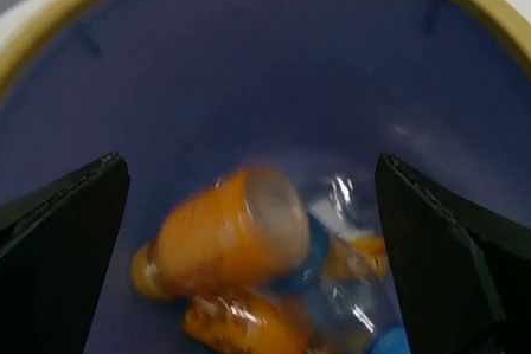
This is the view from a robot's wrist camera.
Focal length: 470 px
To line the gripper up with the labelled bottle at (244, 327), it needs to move 0.012m to the left.
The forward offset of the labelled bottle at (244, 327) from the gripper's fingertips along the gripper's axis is 0.007m.
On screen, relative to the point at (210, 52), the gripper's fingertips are lower.
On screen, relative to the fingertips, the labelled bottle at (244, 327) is lower.
